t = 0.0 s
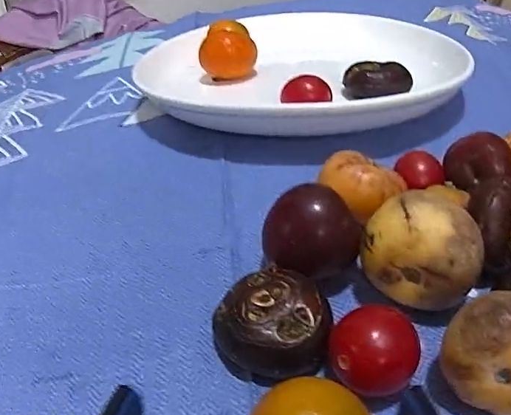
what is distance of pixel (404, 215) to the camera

about 15.1 centimetres

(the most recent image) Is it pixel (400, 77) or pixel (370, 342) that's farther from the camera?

pixel (400, 77)

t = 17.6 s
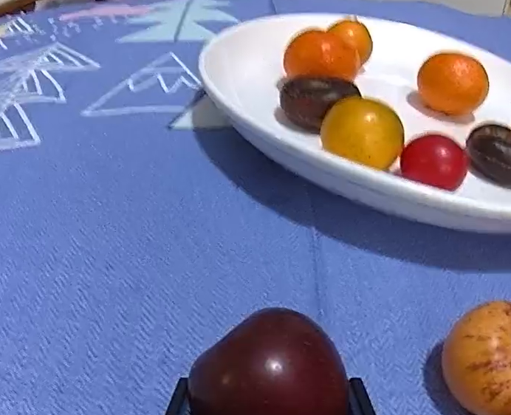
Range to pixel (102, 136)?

about 24.4 centimetres

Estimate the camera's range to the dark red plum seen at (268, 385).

about 9.2 centimetres

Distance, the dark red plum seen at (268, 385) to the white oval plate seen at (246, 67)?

about 22.6 centimetres

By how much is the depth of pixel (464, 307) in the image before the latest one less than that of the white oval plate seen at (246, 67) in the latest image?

15.1 centimetres

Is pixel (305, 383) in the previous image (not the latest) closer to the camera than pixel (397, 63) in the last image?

yes

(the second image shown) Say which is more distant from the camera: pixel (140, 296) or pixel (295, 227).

pixel (295, 227)

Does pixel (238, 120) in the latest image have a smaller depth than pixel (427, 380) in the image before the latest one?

no

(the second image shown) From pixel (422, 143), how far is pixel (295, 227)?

about 6.8 centimetres

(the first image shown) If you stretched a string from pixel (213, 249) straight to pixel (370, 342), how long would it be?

about 9.6 centimetres

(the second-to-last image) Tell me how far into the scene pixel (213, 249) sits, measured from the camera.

about 20.6 centimetres

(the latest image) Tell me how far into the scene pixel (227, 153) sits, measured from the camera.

about 23.3 centimetres

